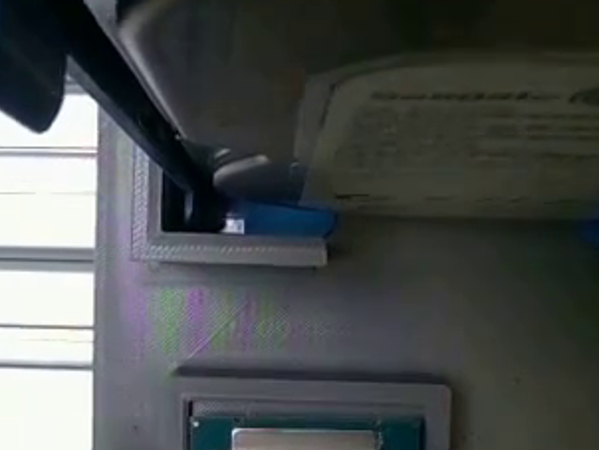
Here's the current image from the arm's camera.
Compute the depth of pixel [467, 347] in camera coordinates. [millimetres] Answer in a sentence. Pixel [467, 347] sits about 167 mm away.
Could you estimate how far pixel [44, 282] is from the camera (millimetres)? Tell me briefly. Roughly 171 mm.
Checking: how far is pixel [6, 252] from my camera right now (millimetres)? Answer in a sentence. Its depth is about 171 mm.
Pixel [215, 123] and pixel [516, 211]: which one is nearer to the camera? Tell me briefly. Looks like pixel [215, 123].
what is distance of pixel [530, 361] to the camera
[millimetres] Answer in a sentence. The depth is 168 mm.
How far is pixel [44, 282] away from pixel [530, 361] (millimetres)? Answer in a sentence. The distance is about 107 mm.
Range to pixel [437, 250] (millimetres)? Tell me briefly. Approximately 168 mm.
